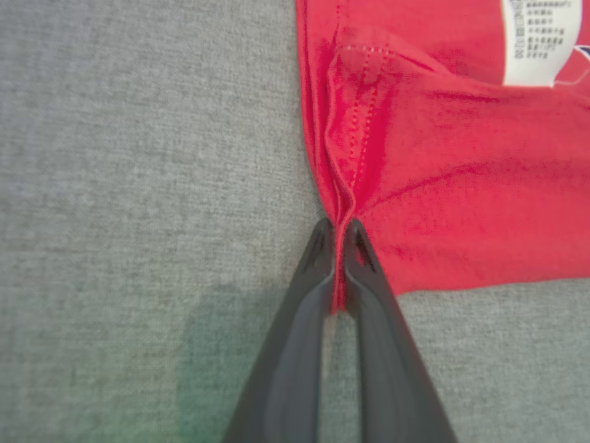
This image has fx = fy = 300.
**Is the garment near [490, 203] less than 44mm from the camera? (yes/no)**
No.

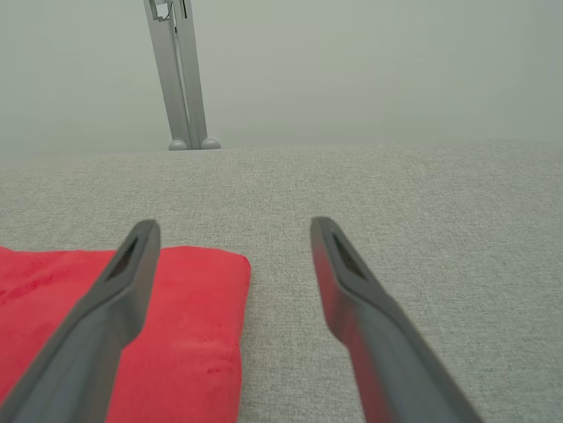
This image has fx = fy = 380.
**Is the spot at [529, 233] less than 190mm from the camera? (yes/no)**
No.

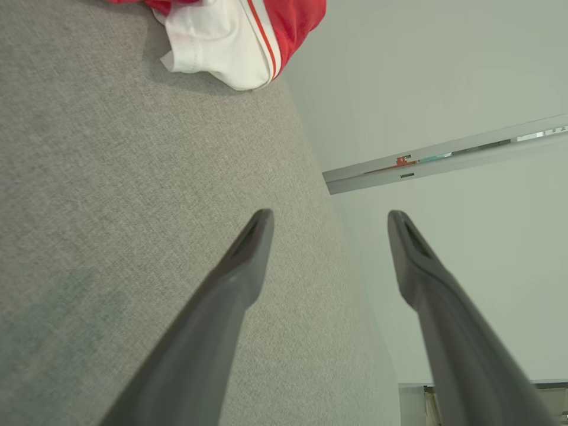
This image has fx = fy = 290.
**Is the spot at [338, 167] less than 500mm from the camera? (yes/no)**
No.

